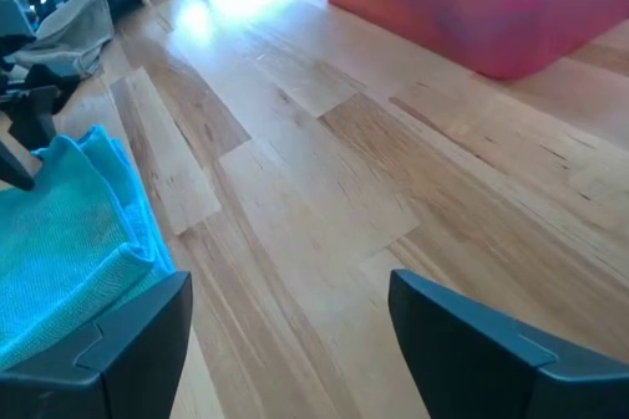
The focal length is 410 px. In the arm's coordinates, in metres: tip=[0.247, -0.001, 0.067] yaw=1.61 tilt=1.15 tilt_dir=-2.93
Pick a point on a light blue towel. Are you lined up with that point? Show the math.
Light blue towel: pixel (65, 254)
Spot straight below the gripper: (353, 390)
Gap right in the picture: about -0.169 m
Gap up in the picture: about 0.104 m
Picture right, in the arm's axes = (cos(yaw), sin(yaw)) = (cos(1.61), sin(1.61)) = (-0.039, 0.999)
Picture up, in the arm's axes = (-sin(yaw), cos(yaw)) = (-0.999, -0.039)
Move = gap right * picture right + gap up * picture up = -0.169 * (-0.039, 0.999) + 0.104 * (-0.999, -0.039) = (-0.097, -0.173) m
Goal = tip + move = (0.247, -0.001) + (-0.097, -0.173) = (0.150, -0.174) m
Distance to move = sqrt((-0.097)^2 + (-0.173)^2) = 0.198 m
Lined up (within 0.02 m)? 0.198 >= 0.02, so no
